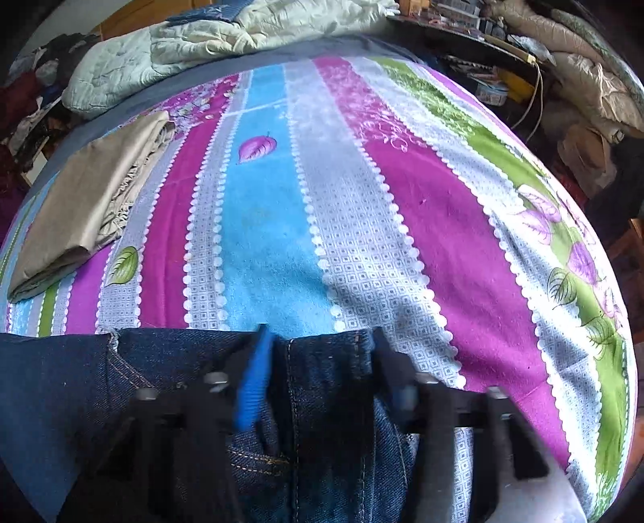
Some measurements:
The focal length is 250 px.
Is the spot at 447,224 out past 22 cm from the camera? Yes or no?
no
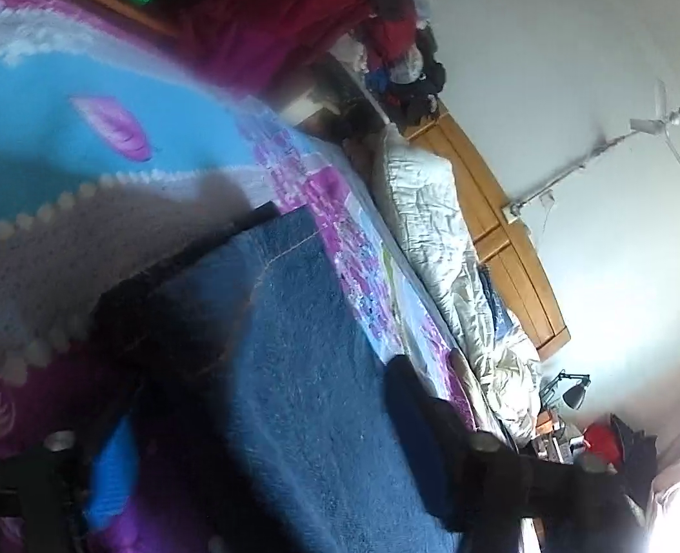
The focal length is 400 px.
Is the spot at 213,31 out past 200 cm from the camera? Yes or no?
no
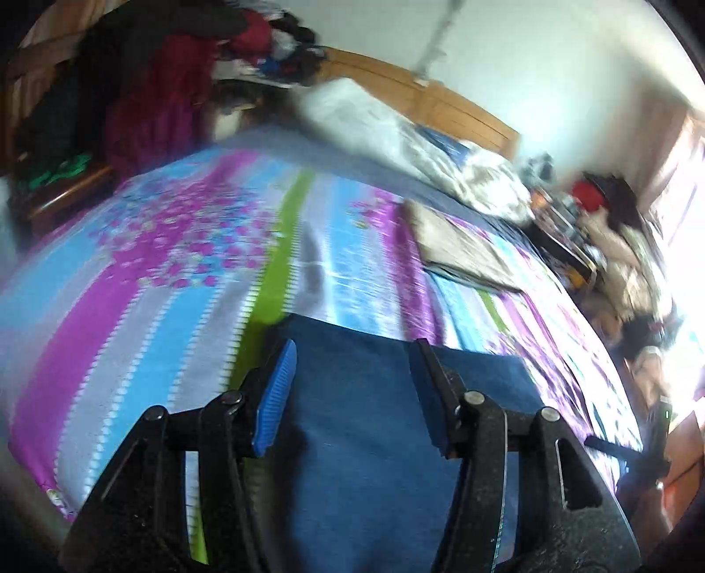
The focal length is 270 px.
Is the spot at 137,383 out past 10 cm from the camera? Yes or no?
yes
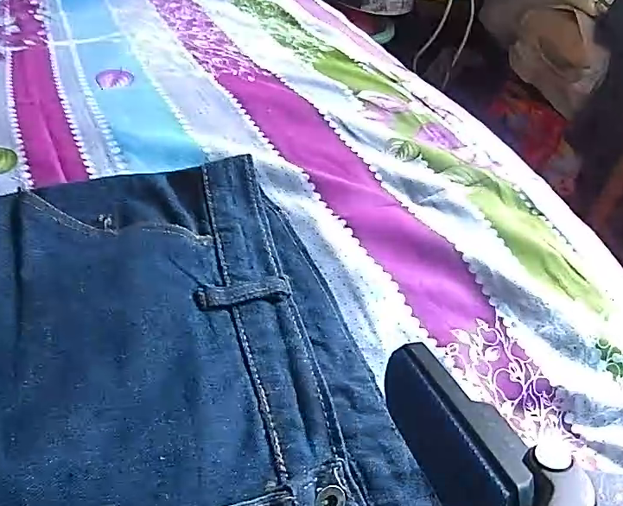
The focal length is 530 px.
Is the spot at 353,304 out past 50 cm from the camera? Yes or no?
no
